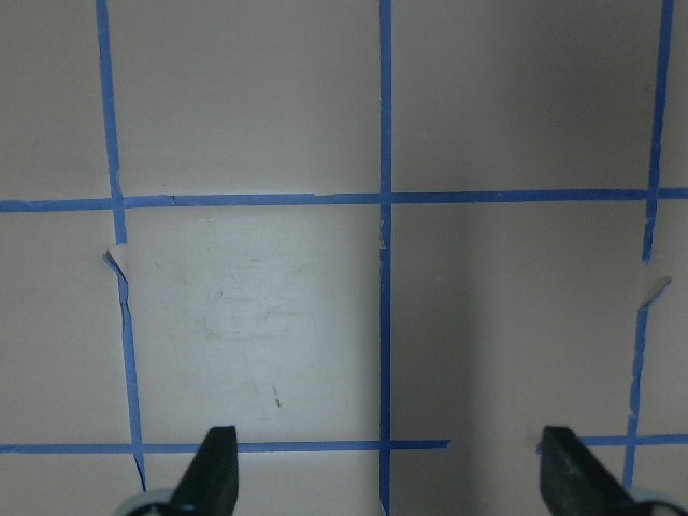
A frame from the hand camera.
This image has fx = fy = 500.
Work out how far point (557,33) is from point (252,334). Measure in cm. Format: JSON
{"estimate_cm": 38.2}
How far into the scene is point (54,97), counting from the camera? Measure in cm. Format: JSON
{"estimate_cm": 43.6}
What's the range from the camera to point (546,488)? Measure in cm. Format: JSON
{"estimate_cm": 14.1}
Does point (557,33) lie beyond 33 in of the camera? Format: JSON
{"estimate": false}
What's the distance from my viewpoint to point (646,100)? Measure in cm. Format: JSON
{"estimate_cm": 43.8}
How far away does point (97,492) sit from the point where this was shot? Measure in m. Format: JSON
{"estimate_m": 0.497}
